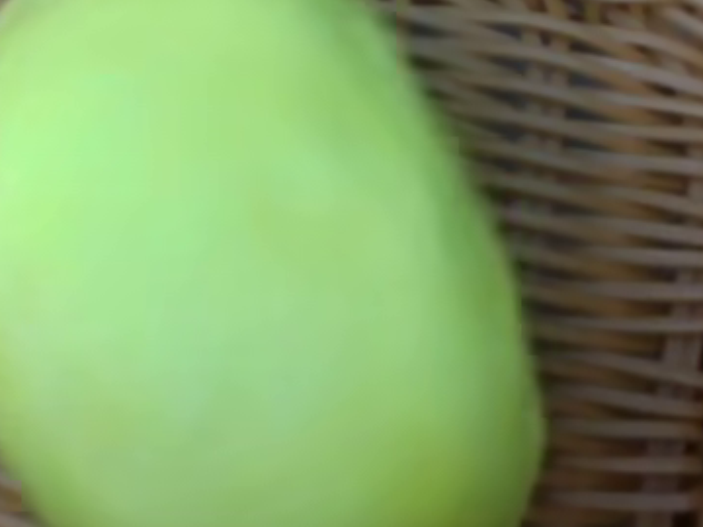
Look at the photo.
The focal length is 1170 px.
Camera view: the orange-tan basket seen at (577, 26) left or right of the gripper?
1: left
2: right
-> 2
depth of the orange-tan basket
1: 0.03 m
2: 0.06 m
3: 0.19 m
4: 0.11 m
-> 3
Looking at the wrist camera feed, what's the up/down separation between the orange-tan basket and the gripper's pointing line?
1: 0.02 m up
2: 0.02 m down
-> 1
